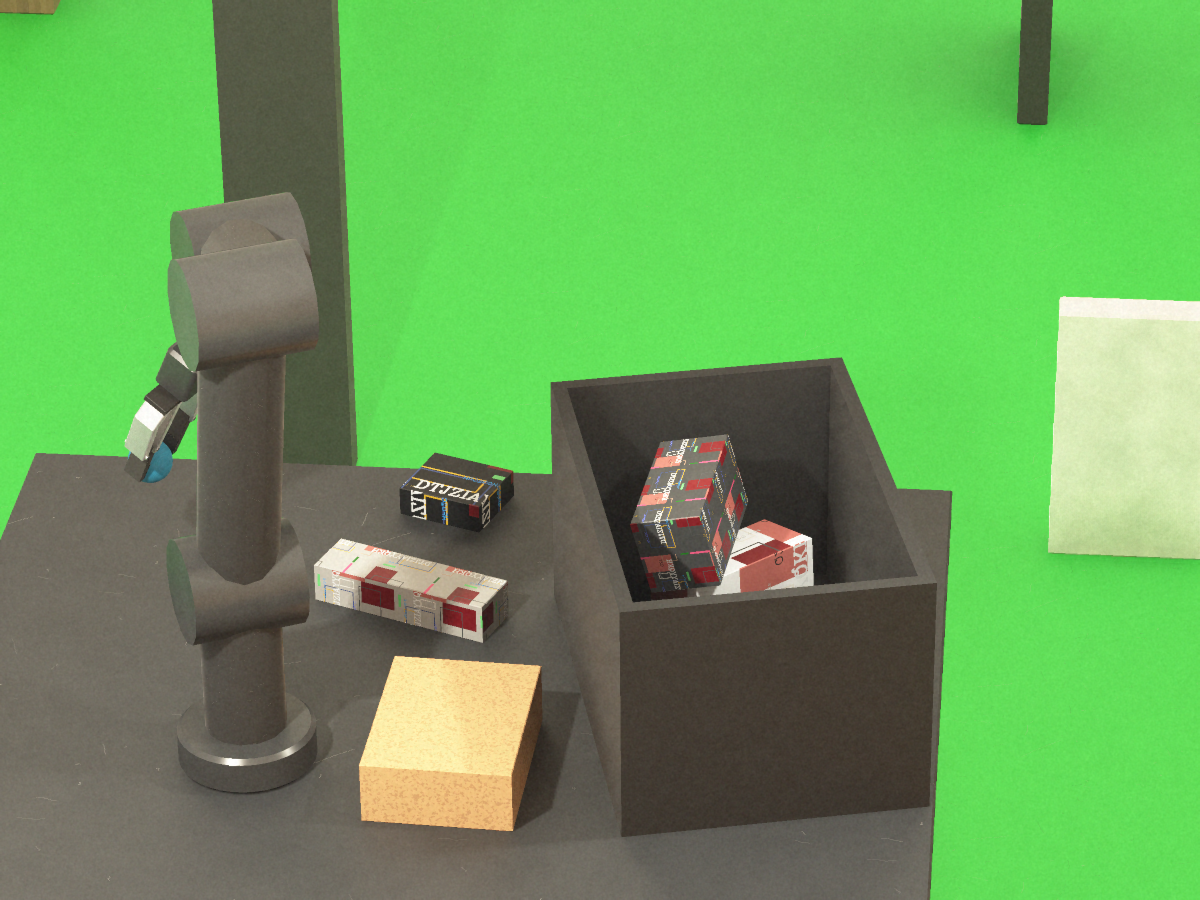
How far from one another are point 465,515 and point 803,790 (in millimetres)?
550

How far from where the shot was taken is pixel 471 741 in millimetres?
3670

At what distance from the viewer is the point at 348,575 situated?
3.94 metres

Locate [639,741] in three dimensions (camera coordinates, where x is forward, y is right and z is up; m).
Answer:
(3.601, 0.032, -0.238)

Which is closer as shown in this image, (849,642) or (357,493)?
(849,642)

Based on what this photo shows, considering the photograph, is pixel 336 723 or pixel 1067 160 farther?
pixel 1067 160

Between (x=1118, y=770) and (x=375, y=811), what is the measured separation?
60.86 inches

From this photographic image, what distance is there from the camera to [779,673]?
11.776ft

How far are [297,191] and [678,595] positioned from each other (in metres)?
1.71

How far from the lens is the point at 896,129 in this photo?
6.42m

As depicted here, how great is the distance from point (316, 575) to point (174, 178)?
7.973 ft

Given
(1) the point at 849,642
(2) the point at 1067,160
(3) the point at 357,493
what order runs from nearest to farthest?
(1) the point at 849,642 < (3) the point at 357,493 < (2) the point at 1067,160

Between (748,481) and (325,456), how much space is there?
1701mm

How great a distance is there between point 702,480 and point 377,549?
0.36m

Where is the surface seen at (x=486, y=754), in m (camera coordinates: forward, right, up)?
(3.653, -0.094, -0.252)

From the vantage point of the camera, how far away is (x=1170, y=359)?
5.25 metres

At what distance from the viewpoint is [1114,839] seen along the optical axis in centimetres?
488.5

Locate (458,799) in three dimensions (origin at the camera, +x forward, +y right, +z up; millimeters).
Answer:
(3645, -117, -289)

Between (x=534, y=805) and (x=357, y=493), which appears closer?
(x=534, y=805)

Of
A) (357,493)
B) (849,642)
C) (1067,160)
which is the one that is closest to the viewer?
(849,642)

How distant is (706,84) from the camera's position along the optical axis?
655.4 centimetres

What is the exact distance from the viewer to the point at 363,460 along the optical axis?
5614mm

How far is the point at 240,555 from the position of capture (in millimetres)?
3598
